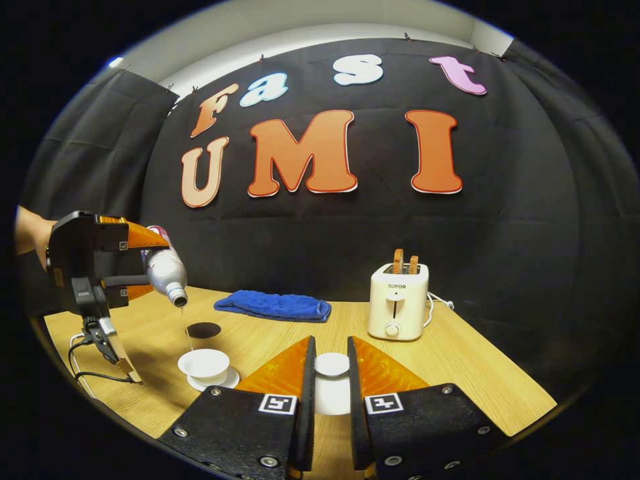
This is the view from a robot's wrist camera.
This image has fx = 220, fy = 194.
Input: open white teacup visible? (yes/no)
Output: Yes.
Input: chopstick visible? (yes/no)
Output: No.
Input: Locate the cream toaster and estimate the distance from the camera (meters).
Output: (x=397, y=301), 0.36 meters
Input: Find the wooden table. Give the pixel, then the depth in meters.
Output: (x=473, y=373), 0.20 meters
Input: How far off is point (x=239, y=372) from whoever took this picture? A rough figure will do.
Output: Approximately 0.28 meters.
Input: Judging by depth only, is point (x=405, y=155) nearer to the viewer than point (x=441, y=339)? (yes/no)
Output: No.
